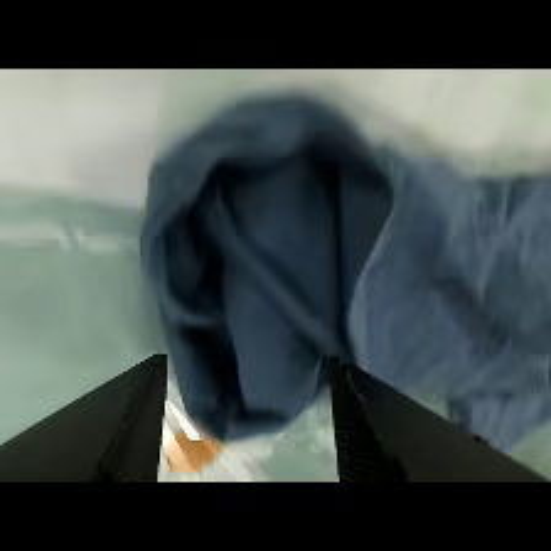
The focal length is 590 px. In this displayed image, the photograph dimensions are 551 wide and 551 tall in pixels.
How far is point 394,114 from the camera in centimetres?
33.8

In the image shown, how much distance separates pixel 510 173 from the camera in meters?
0.416

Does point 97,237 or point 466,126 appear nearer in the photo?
point 97,237

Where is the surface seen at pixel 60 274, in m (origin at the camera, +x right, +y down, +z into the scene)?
(-0.087, -0.005, 0.262)

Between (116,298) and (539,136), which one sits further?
(539,136)

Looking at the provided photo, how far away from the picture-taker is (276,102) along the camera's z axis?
0.962 feet

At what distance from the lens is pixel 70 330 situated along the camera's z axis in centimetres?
27.3

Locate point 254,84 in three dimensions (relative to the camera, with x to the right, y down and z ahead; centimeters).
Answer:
(-0.1, -9.6, 28.4)

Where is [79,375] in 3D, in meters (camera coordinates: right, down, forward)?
(-0.085, 0.043, 0.283)

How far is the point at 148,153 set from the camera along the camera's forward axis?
0.874ft

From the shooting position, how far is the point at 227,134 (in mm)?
283

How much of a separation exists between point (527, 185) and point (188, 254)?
25.8 cm

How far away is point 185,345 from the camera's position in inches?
11.93

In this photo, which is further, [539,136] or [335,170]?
[539,136]

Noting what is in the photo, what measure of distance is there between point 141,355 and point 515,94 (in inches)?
11.57

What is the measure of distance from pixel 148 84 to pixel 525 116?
0.274 metres

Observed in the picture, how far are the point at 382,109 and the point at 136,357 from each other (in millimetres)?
192

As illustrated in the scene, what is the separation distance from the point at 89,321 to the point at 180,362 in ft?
0.174

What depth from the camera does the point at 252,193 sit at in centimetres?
30.5

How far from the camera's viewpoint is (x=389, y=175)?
0.346 meters

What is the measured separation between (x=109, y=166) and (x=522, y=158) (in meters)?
0.301
